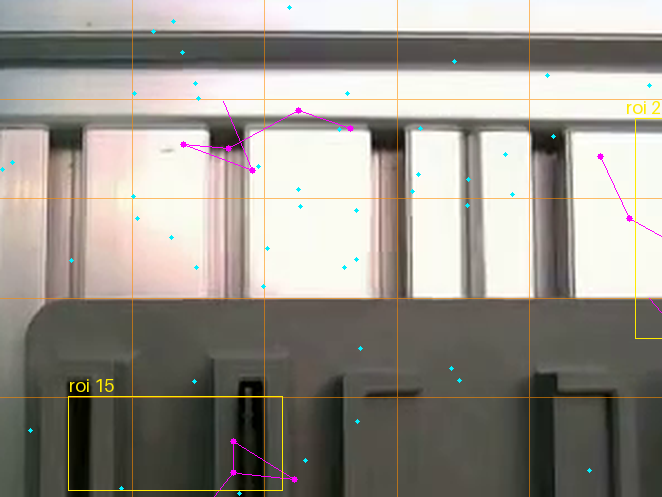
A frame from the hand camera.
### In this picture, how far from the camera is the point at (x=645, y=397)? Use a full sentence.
The point at (x=645, y=397) appears at a camera distance of 21.7 cm.

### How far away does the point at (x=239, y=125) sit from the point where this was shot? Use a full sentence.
Seen from the camera, the point at (x=239, y=125) lies at a depth of 22.1 cm.

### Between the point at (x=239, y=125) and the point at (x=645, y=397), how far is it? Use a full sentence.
The direct distance between the point at (x=645, y=397) and the point at (x=239, y=125) works out to 11.7 cm.

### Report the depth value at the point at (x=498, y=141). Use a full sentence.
From the lens, the point at (x=498, y=141) is about 22.9 cm away.

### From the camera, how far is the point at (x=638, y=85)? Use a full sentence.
From where the picture was taken, the point at (x=638, y=85) is about 23.6 cm away.

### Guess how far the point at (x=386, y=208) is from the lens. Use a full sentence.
In this image, the depth of the point at (x=386, y=208) is roughly 22.6 cm.

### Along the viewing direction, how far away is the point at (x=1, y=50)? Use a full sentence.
Relative to the camera, the point at (x=1, y=50) sits at a depth of 21.9 cm.

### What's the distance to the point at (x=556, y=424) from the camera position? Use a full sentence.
The z-distance from the camera to the point at (x=556, y=424) is 20.5 cm.

